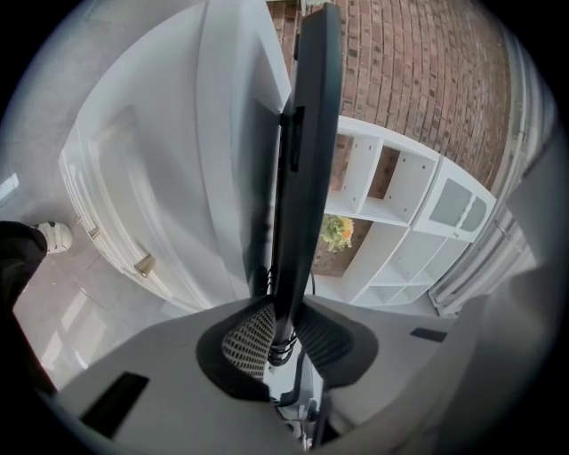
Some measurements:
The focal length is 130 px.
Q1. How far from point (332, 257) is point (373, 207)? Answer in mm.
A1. 579 millimetres

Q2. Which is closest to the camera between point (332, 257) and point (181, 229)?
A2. Point (181, 229)

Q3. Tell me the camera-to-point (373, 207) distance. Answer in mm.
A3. 472 millimetres

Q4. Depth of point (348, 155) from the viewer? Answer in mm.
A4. 565 millimetres

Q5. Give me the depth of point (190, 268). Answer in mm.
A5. 118 millimetres

